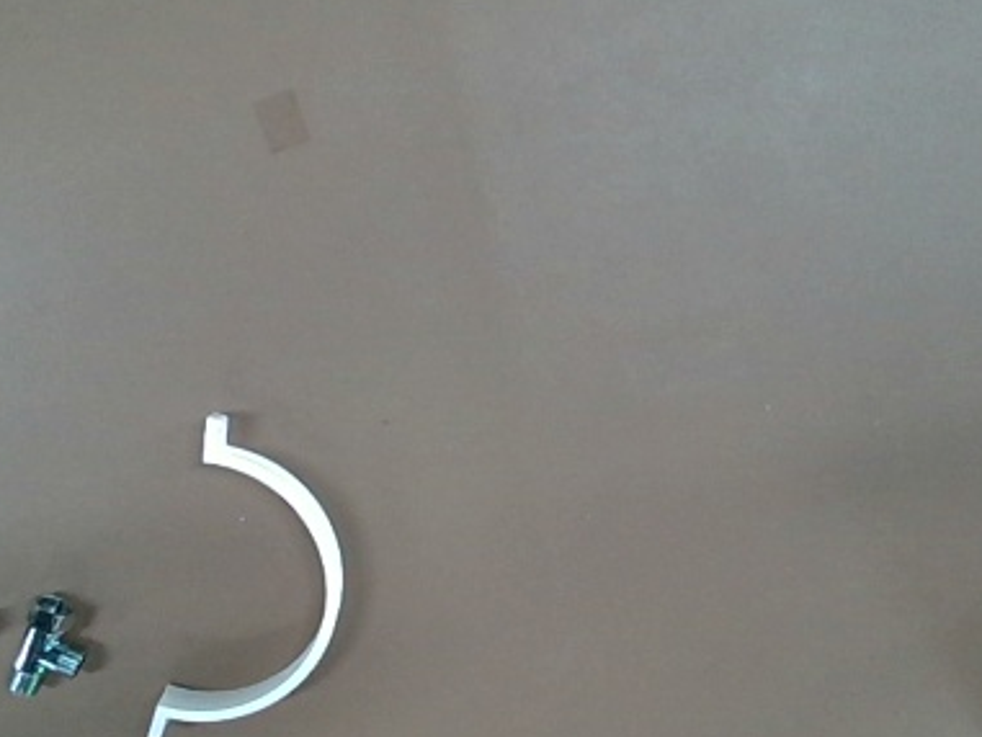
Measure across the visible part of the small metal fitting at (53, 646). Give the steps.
Physical size ≈ 5.2 cm
Edge pixels: (40, 686), (69, 603)
Size in pixels = √((69 - 40)² + (686 - 603)²) = 88 px
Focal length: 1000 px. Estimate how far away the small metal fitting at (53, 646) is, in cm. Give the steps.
Depth = focal length × physical size / size in pixels = 1000 × 5.2 / 88 = 59.1 cm
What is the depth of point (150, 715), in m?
0.593
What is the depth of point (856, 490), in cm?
57.0
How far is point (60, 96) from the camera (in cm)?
54.1
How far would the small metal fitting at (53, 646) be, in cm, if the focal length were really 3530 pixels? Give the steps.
Depth = focal length × physical size / size in pixels = 3530 × 5.2 / 88 = 208.6 cm
